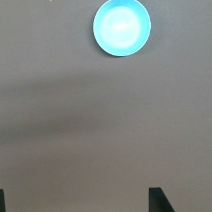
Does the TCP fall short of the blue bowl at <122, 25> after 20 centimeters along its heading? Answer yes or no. Yes
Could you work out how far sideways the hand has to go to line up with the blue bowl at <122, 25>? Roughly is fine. I'd say 8 centimeters right.
